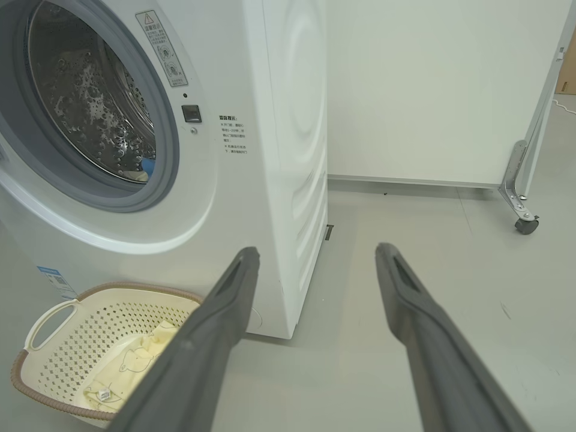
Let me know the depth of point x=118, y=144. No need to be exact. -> 62 cm.
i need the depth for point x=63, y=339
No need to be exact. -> 57 cm.
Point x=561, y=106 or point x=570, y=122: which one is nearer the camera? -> Point x=570, y=122.
